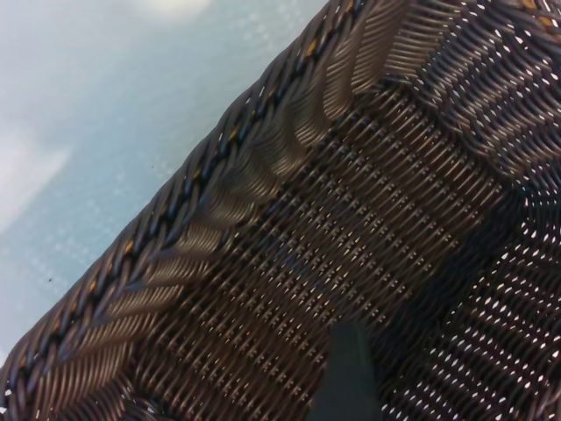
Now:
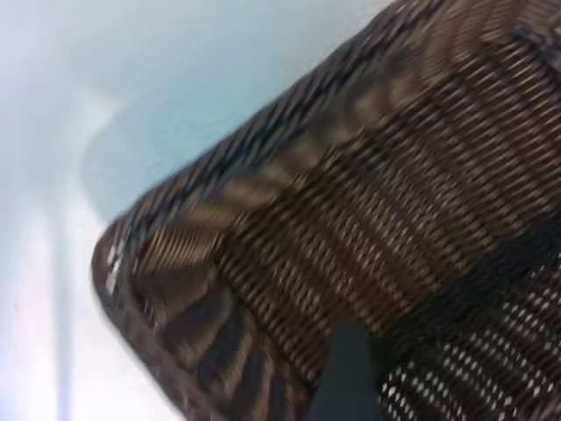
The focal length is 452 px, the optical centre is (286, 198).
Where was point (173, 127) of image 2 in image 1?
[99, 199]
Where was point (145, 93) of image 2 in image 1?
[64, 169]
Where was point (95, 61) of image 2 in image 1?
[6, 145]
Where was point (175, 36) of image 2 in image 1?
[87, 108]
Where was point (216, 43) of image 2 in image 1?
[130, 109]
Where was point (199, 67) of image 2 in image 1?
[116, 135]
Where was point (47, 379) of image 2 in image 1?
out of view
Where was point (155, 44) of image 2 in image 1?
[67, 119]
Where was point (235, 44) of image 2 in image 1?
[150, 107]
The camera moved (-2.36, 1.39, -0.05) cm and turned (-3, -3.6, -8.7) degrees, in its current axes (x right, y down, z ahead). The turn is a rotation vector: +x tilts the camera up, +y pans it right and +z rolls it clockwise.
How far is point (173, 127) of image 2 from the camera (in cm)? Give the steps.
Match in image 1: (99, 199)
Lens distortion: small
Corrected for the turn = (99, 199) rotated by (3, 3.6, 8.7) degrees = (135, 150)
Parallax in x = 135 - 173 = -38 px
Pixels from centre = 135 - 286 = -151 px
Depth = (focal length * move right - pixels from centre * move ahead) / parallax = (452 * (-2.36) - (-151) * (-0.05)) / (-38) = (-1066.72 - 7.55) / (-38) = -1074.27 / (-38) = 28.3 cm
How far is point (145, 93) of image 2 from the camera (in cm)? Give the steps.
Match in image 1: (64, 169)
Lens distortion: small
Corrected for the turn = (64, 169) rotated by (3, 3.6, 8.7) degrees = (105, 116)
Parallax in x = 105 - 145 = -40 px
Pixels from centre = 105 - 286 = -181 px
Depth = (focal length * move right - pixels from centre * move ahead) / parallax = (452 * (-2.36) - (-181) * (-0.05)) / (-40) = (-1066.72 - 9.05) / (-40) = -1075.77 / (-40) = 26.9 cm
